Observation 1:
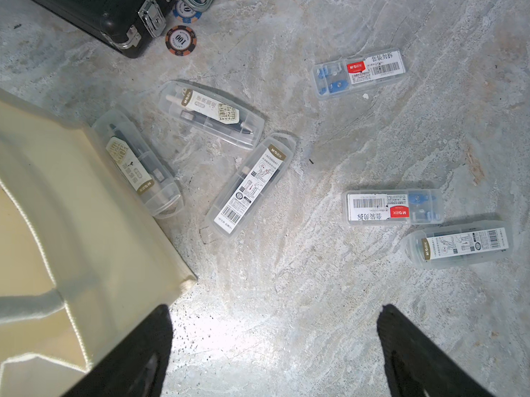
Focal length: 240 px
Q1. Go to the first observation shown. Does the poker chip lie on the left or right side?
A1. left

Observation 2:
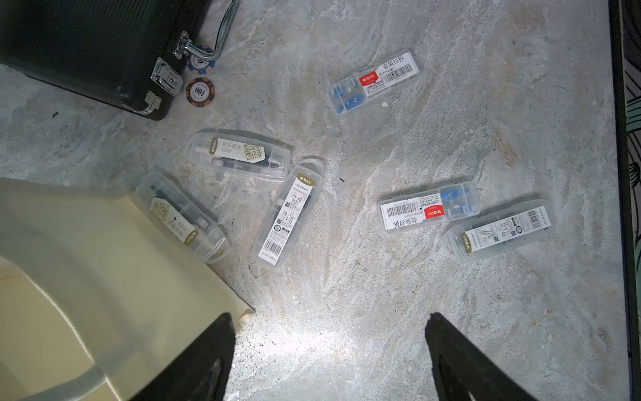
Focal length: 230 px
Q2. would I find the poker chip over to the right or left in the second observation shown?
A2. left

